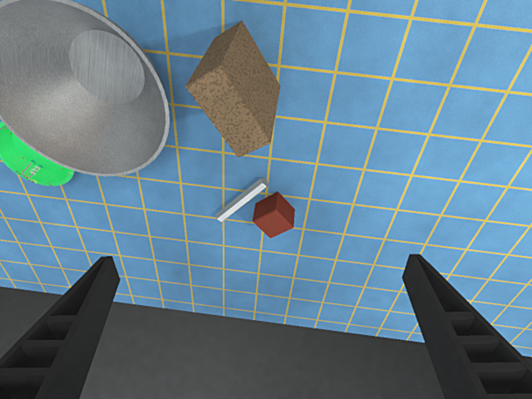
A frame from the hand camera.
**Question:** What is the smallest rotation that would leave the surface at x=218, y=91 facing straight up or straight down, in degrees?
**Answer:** About 0°.

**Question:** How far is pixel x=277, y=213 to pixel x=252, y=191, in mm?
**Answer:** About 26 mm.

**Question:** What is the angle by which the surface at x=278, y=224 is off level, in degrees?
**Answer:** About 0°.

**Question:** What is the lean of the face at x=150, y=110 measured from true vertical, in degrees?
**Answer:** About 35°.

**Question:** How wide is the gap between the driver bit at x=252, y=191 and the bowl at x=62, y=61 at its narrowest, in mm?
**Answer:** About 81 mm.

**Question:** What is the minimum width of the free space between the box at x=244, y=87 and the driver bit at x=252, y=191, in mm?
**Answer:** About 61 mm.

